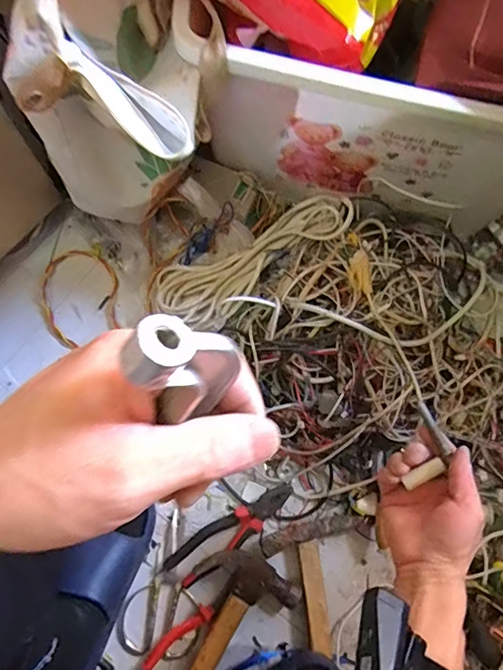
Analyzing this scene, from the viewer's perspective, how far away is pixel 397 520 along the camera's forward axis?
477mm

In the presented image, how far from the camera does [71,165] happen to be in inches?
23.15

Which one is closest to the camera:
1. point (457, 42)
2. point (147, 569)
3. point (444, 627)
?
point (444, 627)

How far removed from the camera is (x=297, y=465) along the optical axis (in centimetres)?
67.6

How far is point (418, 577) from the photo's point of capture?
0.427 meters

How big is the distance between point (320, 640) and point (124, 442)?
1.939 ft

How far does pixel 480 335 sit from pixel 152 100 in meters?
0.546

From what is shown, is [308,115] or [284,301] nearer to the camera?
[308,115]

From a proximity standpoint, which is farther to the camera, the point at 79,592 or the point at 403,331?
the point at 403,331

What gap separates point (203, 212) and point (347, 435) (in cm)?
37.5

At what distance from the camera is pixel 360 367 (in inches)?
25.31

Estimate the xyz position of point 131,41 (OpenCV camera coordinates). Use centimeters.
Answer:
(-13.3, -32.5, 52.4)

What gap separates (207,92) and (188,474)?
1.592ft

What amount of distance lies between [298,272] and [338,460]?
273mm

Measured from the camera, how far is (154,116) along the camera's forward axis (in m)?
0.493

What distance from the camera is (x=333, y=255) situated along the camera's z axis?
25.79 inches

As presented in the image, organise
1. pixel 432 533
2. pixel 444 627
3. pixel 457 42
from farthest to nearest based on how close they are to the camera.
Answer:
pixel 457 42
pixel 432 533
pixel 444 627

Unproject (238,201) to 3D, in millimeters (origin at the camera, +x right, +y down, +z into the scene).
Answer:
(-19, -197, 696)

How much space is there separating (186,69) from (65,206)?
0.315m

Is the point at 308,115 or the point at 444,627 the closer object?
the point at 444,627

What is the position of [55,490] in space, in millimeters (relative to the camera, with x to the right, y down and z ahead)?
(-65, 52, 157)

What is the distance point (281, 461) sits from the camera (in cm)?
68.0

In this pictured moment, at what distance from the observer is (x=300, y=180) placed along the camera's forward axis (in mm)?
691
